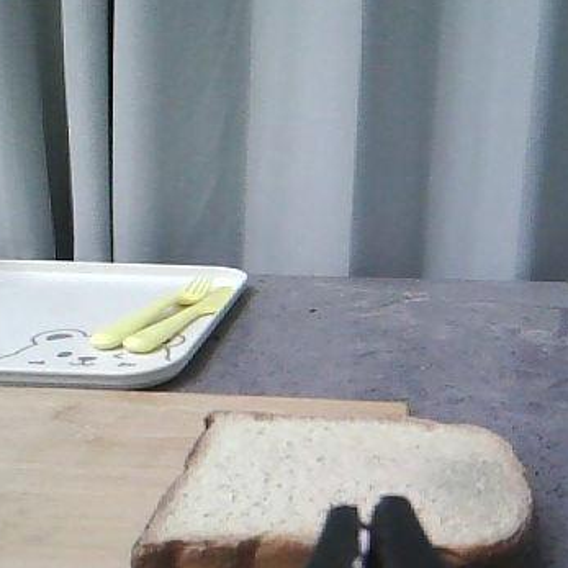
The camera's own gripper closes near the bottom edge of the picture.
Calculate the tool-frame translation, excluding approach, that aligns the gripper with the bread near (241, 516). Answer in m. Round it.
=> Left 0.05 m / down 0.09 m
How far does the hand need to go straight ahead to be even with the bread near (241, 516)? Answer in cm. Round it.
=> 15 cm
